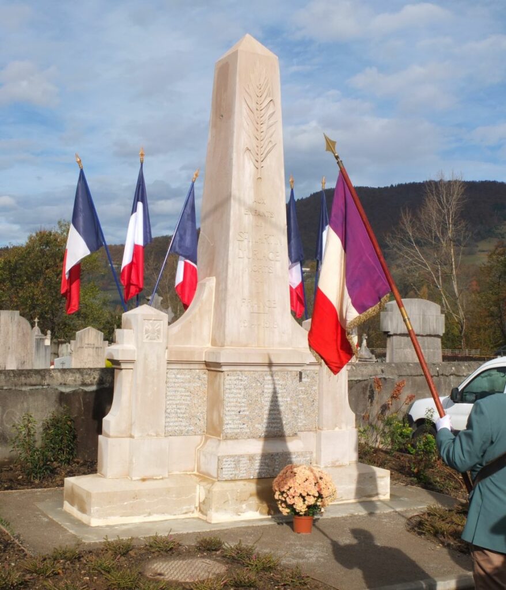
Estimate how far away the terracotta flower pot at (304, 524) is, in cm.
734.4
